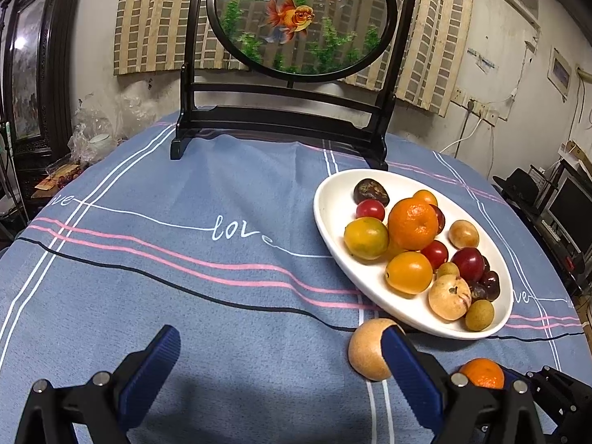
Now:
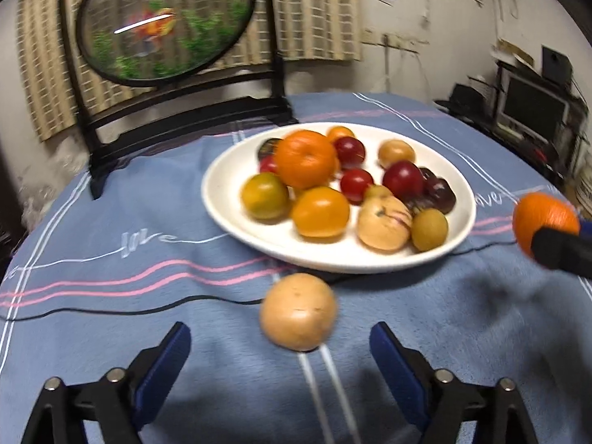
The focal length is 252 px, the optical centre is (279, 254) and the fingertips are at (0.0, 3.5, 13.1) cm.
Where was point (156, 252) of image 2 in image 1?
[256, 251]
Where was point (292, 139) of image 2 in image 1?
[412, 205]
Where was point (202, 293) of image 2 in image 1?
[303, 309]
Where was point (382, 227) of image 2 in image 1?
[451, 303]
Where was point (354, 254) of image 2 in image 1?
[421, 313]
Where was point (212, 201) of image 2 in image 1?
[323, 224]
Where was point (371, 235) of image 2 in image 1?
[440, 305]
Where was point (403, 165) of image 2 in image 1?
[473, 252]
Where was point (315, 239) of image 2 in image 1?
[397, 292]
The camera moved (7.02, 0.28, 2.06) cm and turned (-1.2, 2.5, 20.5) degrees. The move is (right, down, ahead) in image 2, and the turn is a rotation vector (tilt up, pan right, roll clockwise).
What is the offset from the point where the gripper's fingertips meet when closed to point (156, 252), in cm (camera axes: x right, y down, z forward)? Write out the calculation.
In image 1: (256, 251)
Lens distortion: too large to triangulate
Estimated depth ≈ 18.6 cm
Right of the camera ≈ -9.9 cm
Down from the camera ≈ -0.2 cm
Offset = (right, down, depth) − fingertips = (-9.9, -0.2, 18.6) − (0.0, 3.5, 13.1) = (-9.9, -3.7, 5.5) cm
Between the fingers? no
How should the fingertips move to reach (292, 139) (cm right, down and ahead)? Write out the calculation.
In image 1: (412, 205)
Lens distortion: too large to triangulate
Estimated depth ≈ 16.2 cm
Right of the camera ≈ 0.9 cm
Down from the camera ≈ -8.0 cm
Offset = (right, down, depth) − fingertips = (0.9, -8.0, 16.2) − (0.0, 3.5, 13.1) = (0.9, -11.5, 3.1) cm
Between the fingers? no
